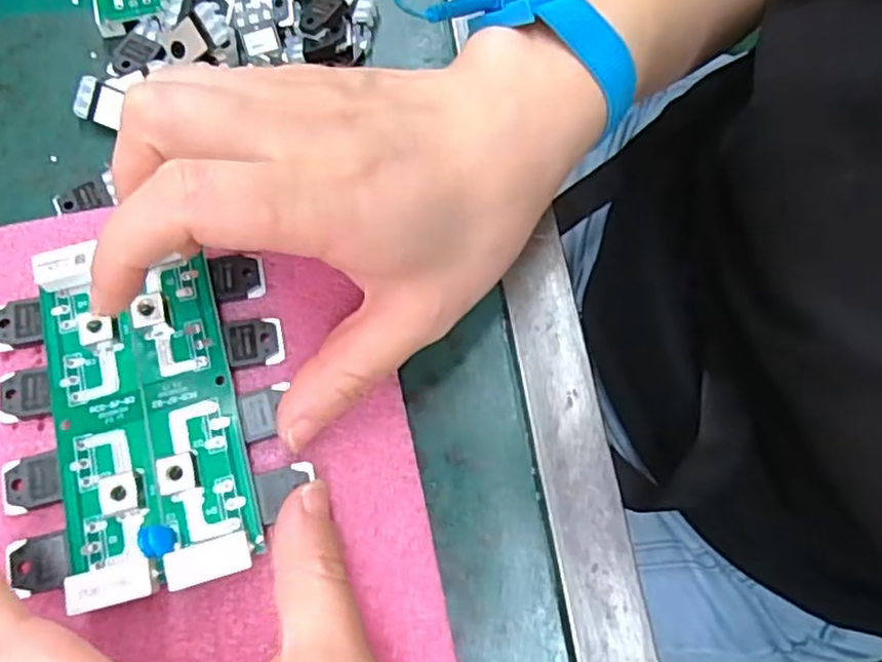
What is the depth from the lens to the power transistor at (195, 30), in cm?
26.6
